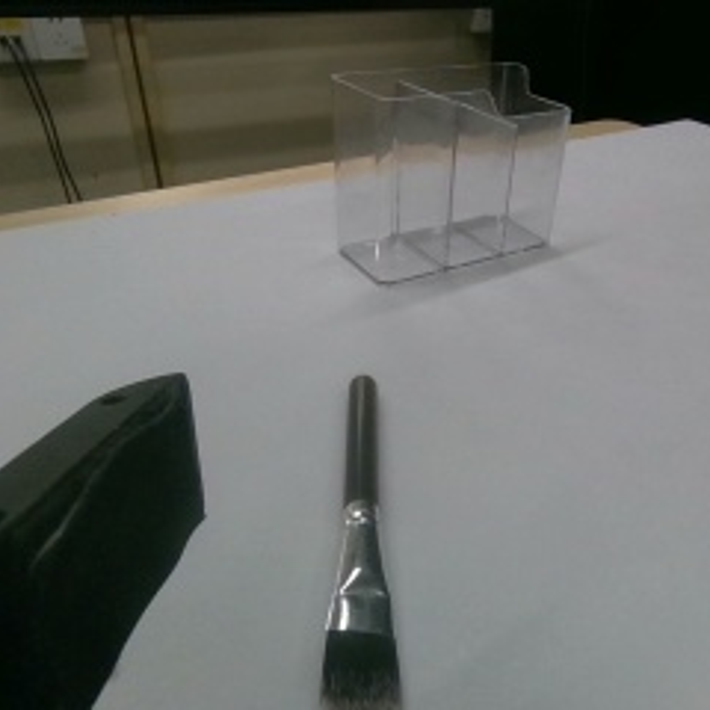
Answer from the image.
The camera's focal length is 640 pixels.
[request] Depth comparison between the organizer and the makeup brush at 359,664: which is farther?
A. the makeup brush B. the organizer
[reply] B.
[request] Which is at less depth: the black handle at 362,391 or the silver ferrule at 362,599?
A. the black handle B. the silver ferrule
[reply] B.
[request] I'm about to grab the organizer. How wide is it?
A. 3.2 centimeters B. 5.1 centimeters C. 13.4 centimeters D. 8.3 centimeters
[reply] C.
